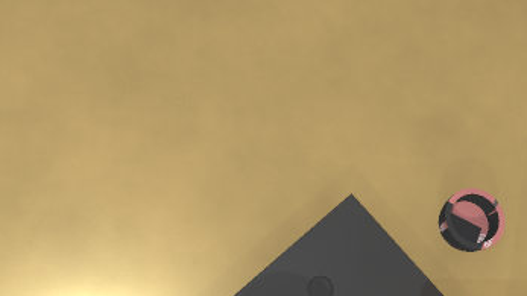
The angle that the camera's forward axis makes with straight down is 20 deg.
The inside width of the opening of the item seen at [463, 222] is 0.03 metres.
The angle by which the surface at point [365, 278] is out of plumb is 90 deg.
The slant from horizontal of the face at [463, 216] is 0 deg.
